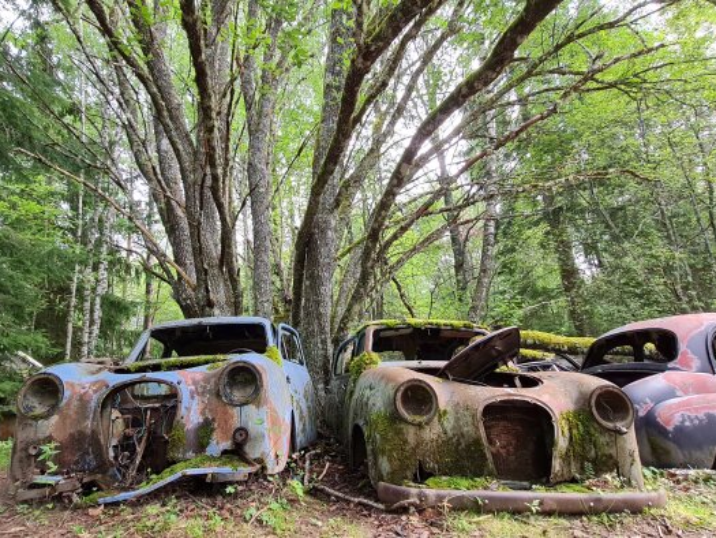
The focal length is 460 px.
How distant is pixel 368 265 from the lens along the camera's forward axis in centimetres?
643

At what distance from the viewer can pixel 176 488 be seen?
3184mm

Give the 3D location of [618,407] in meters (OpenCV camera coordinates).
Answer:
(1.75, 0.94, 3.30)

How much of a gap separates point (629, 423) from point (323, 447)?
327 cm

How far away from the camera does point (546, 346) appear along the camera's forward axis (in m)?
9.79

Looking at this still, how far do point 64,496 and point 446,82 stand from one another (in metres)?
10.2

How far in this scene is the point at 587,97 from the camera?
11.4 metres

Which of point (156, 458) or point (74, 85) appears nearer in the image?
point (156, 458)

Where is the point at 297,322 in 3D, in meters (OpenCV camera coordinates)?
(-0.94, 0.83, 6.98)

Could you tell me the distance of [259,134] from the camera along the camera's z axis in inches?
297

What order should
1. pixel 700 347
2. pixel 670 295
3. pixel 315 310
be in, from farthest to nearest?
1. pixel 670 295
2. pixel 315 310
3. pixel 700 347

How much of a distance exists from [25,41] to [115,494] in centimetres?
757

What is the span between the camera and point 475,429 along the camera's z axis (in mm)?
3067

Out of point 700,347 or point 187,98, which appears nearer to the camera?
point 700,347

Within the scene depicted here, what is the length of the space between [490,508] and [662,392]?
2.07m

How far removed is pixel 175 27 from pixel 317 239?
10716mm

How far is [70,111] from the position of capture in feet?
28.6

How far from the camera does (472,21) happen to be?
222 inches

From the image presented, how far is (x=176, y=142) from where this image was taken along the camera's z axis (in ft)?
18.3

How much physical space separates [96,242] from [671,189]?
1538 centimetres

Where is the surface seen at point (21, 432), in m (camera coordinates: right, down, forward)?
(-2.39, 1.16, 3.02)

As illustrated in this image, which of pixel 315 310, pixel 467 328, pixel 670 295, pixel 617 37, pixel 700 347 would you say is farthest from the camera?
pixel 670 295

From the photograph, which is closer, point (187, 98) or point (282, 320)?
point (282, 320)
